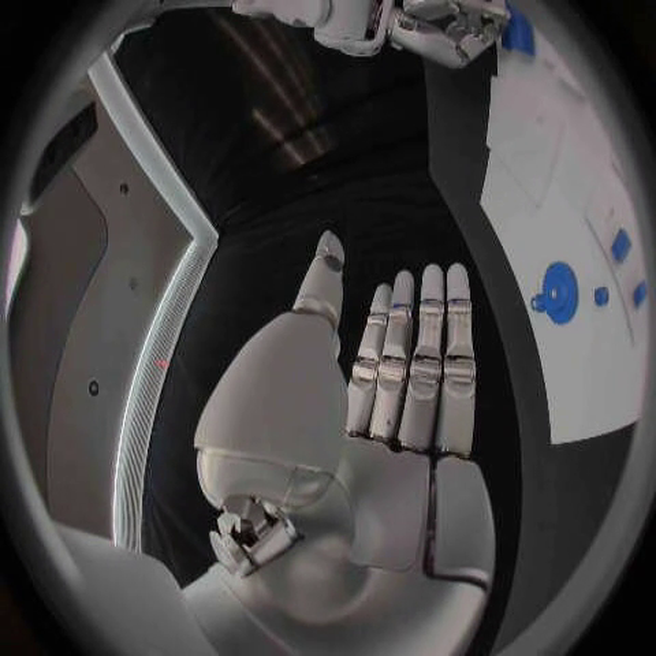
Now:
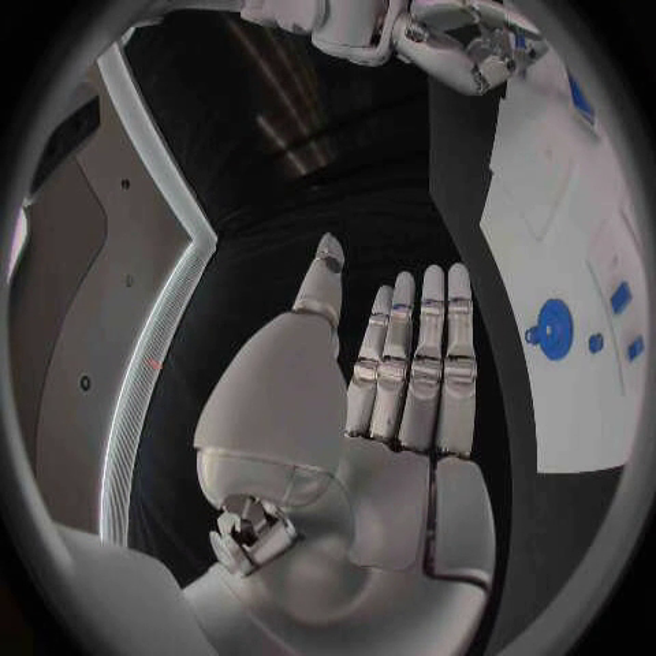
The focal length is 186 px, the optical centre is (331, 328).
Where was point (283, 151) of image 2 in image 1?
[280, 142]
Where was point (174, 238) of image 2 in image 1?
[175, 238]
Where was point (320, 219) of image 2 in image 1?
[320, 208]
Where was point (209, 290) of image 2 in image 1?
[213, 287]
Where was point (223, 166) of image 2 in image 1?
[220, 162]
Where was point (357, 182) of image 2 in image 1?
[356, 169]
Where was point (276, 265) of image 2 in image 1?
[278, 257]
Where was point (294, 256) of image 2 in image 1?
[296, 246]
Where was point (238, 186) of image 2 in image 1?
[237, 182]
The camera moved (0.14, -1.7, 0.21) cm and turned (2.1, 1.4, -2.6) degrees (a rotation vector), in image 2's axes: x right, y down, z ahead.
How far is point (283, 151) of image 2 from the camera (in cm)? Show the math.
In image 1: (280, 142)
Lens distortion: too large to triangulate
Depth ≈ 97.0 cm
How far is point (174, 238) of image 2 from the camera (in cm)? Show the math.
In image 1: (175, 238)
Lens distortion: too large to triangulate
Depth ≈ 111.8 cm
